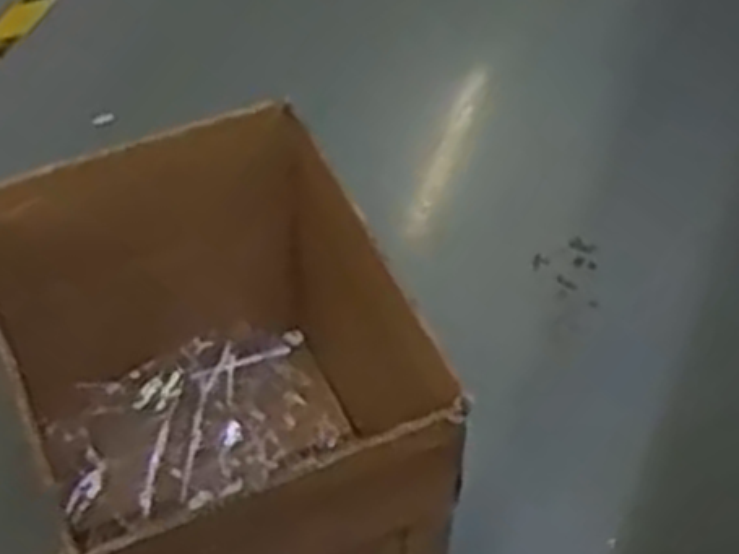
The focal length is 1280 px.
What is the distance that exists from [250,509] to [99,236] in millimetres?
351

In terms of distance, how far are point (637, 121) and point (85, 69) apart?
847mm

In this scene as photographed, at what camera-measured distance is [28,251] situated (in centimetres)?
111.8

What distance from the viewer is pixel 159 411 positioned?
1189mm

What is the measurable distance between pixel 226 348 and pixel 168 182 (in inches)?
6.80

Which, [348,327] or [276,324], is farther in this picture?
[276,324]

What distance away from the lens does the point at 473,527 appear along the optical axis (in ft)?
4.175

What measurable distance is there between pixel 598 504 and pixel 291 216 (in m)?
0.424

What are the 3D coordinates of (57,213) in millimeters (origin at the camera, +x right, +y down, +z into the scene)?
(-268, -54, 1105)

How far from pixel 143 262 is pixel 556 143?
1.885 feet

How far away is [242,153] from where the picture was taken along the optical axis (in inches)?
45.19

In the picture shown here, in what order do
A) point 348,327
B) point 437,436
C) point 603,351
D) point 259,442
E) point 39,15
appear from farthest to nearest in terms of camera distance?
point 39,15 > point 603,351 > point 259,442 > point 348,327 > point 437,436

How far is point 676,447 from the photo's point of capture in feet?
4.250

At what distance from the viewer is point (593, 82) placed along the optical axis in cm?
152.6

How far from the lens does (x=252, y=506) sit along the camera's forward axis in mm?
913

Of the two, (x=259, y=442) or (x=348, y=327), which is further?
(x=259, y=442)

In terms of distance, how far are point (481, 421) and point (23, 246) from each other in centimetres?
52.3

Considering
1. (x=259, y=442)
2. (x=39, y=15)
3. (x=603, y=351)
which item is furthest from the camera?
(x=39, y=15)

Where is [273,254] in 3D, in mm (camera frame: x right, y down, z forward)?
(-95, -22, 1267)

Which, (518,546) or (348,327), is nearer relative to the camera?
(348,327)

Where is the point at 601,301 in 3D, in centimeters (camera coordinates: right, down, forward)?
(26.1, 2.7, 143.0)

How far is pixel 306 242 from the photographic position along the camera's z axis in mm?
1200

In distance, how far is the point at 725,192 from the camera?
4.582 ft
